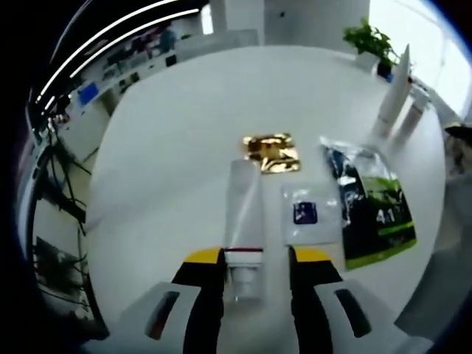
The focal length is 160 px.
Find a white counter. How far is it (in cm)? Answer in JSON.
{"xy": [177, 133], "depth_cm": 22.1}
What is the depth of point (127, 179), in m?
0.176
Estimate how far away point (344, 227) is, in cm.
12.5
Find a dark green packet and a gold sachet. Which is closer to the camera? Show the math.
Dark green packet: at (369, 211), depth: about 12.9 cm
Gold sachet: at (271, 153), depth: about 18.3 cm
Depths: 12.9 < 18.3
Closer to the camera: dark green packet
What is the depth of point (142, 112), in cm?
29.3
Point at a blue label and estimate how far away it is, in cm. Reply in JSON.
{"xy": [310, 214], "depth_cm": 13.7}
